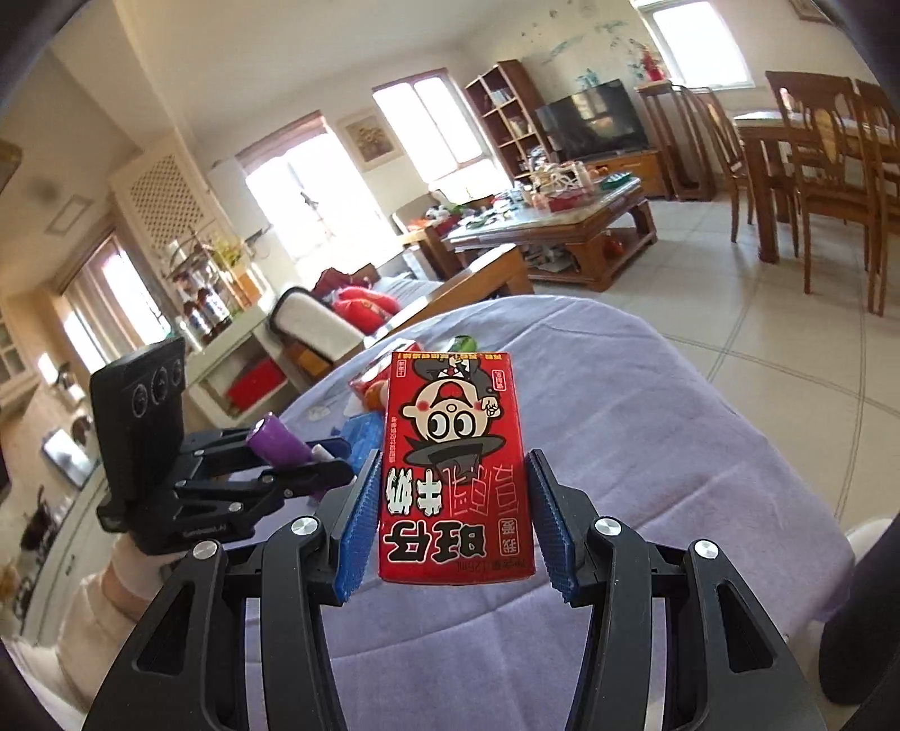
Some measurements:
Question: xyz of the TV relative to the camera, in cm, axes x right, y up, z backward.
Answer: (138.5, 251.3, -252.7)

